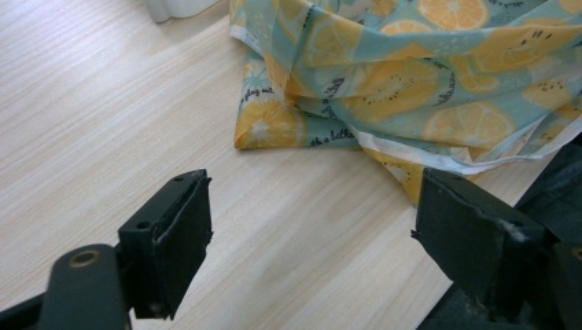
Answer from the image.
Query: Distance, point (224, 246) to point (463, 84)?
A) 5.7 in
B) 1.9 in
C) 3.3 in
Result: A) 5.7 in
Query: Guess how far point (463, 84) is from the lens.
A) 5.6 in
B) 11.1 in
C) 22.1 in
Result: A) 5.6 in
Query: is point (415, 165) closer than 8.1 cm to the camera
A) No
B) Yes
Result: A) No
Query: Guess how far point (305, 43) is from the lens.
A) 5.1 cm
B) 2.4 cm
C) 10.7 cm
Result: C) 10.7 cm
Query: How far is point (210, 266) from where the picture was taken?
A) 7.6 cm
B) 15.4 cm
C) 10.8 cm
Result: B) 15.4 cm
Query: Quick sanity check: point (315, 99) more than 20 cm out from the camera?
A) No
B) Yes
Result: A) No
